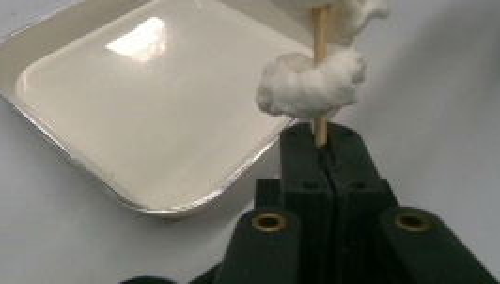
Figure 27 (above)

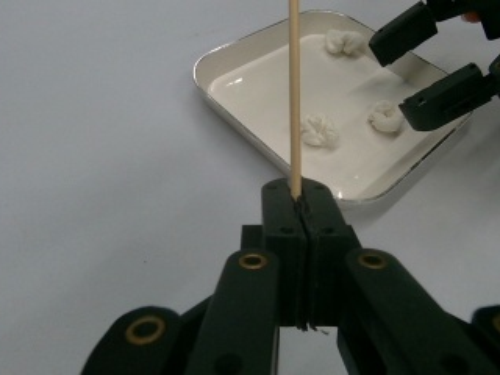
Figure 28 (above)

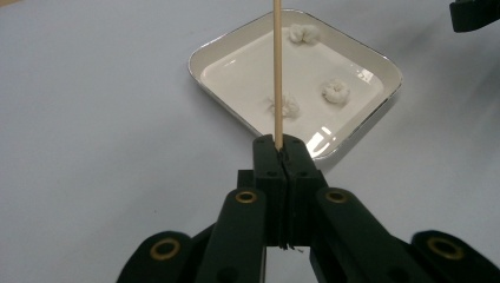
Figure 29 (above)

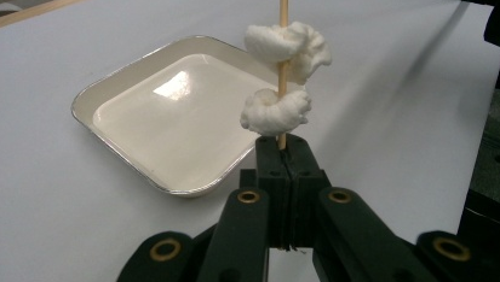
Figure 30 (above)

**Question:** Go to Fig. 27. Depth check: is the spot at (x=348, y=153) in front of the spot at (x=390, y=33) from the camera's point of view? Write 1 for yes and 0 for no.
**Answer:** 1

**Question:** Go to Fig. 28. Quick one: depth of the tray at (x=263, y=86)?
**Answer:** 24.2 centimeters.

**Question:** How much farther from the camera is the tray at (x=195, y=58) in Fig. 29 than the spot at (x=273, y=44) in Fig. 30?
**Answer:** 14.2 centimeters.

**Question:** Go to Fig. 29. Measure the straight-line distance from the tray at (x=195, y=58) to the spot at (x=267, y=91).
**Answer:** 7.0 centimeters.

